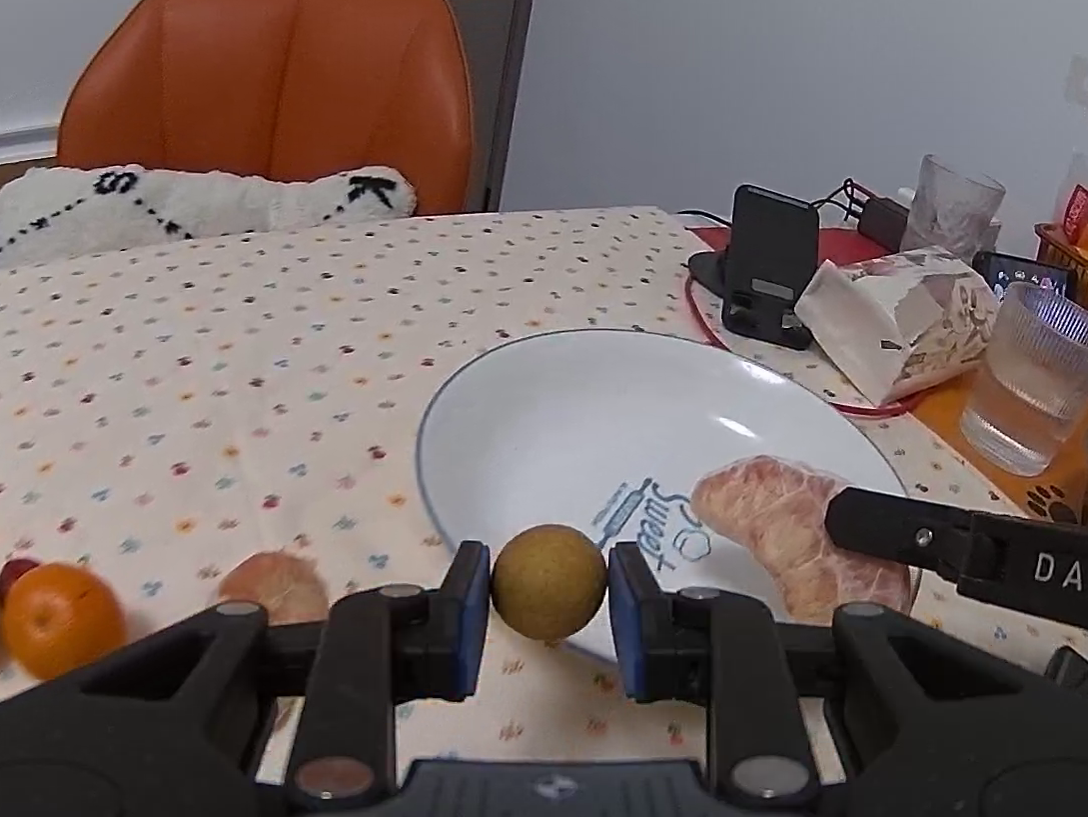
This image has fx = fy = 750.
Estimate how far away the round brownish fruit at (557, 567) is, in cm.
15.1
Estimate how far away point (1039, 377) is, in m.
0.375
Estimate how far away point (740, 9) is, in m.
1.121
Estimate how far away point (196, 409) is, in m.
0.323
